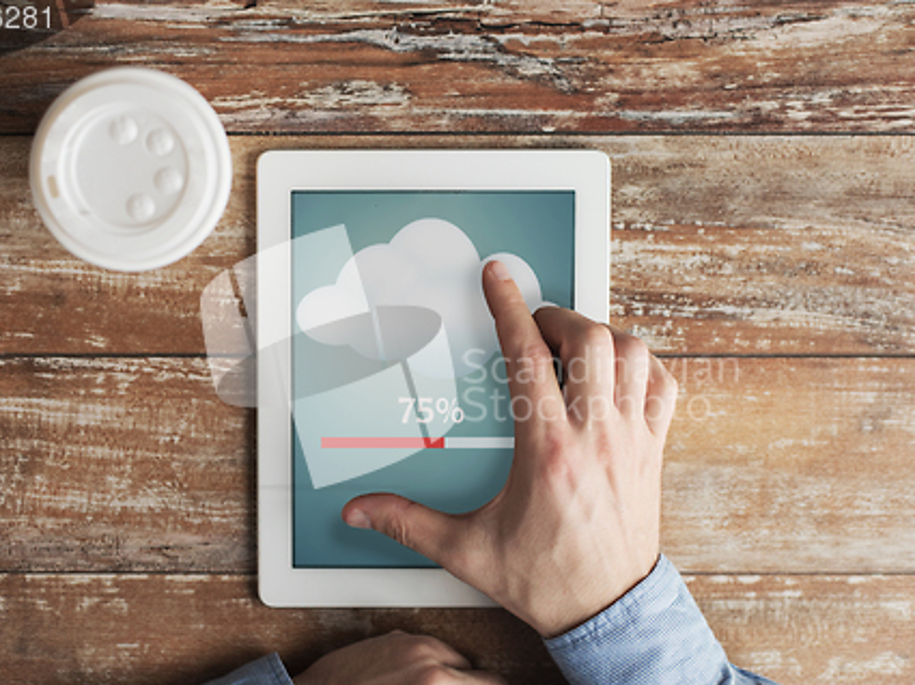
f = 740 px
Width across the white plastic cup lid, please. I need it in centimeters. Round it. 9 cm
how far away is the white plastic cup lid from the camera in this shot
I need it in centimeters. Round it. 35 cm
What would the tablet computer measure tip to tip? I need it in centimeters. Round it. 25 cm
